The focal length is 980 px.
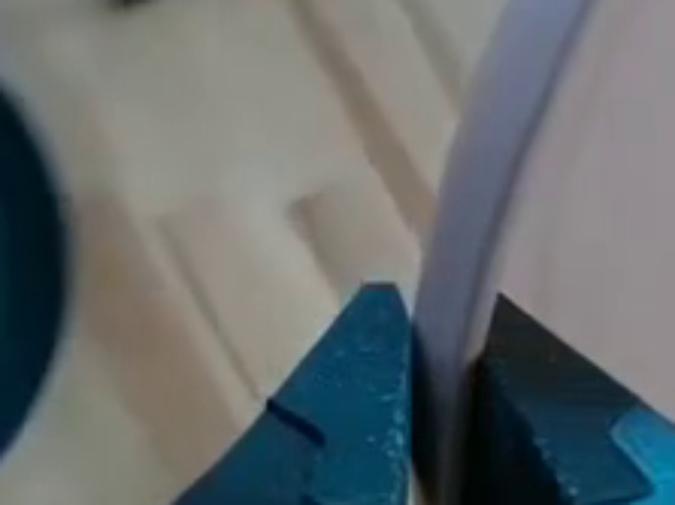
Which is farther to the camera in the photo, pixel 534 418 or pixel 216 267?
pixel 216 267

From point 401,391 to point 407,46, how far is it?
347 mm

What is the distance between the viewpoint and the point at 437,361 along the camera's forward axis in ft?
0.293

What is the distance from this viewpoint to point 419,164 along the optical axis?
1.354 feet

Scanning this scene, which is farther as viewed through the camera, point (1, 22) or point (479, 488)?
point (1, 22)

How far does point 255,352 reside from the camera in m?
0.392

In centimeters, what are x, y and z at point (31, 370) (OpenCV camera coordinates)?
(-10.4, 4.0, 33.7)

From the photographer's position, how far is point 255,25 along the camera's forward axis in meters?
0.390

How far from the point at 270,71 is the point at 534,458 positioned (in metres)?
0.336

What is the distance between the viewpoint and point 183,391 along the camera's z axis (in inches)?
15.09

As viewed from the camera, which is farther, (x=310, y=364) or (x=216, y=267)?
(x=216, y=267)

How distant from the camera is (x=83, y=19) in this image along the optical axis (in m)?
0.368

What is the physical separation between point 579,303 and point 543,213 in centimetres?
1.7

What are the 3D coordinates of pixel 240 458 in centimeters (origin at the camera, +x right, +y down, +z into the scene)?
(-0.7, 1.4, 6.8)

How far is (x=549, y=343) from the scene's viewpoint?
0.089m

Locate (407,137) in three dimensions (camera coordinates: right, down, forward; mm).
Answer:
(29, -49, 411)

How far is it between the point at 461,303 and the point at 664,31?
0.051 m

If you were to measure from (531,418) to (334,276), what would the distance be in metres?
0.328

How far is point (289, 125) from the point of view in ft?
1.295

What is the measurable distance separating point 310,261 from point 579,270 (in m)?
0.279

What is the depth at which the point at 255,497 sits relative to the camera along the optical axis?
6.3cm
